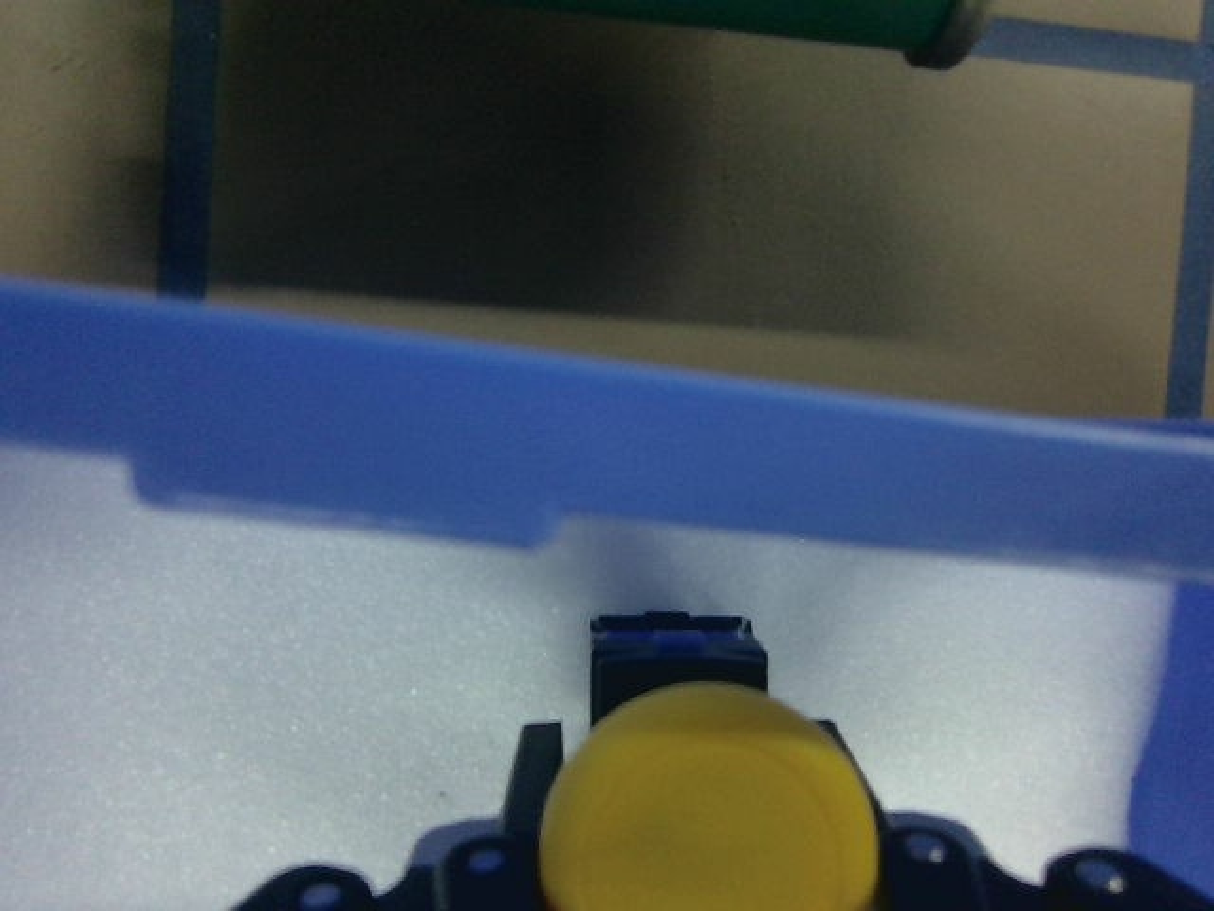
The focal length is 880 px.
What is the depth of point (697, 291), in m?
0.203
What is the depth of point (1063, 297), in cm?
21.3
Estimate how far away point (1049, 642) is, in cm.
19.0
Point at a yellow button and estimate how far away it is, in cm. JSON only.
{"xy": [706, 798], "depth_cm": 11.0}
